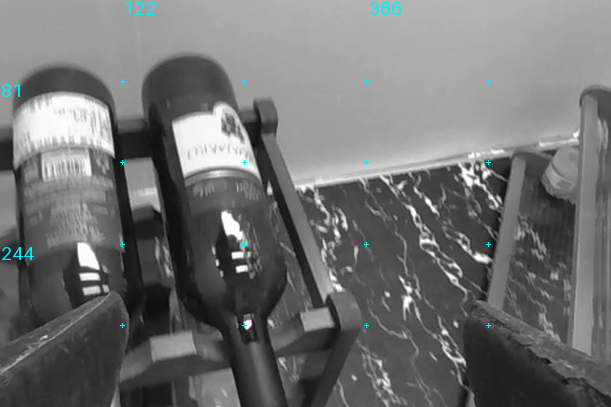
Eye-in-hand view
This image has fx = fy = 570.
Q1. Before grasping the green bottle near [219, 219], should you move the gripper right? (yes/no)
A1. No

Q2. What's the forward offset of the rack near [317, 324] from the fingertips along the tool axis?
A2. 4.3 inches

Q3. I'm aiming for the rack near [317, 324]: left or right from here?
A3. Right

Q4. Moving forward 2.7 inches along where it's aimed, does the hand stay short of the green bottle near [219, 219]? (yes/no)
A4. Yes

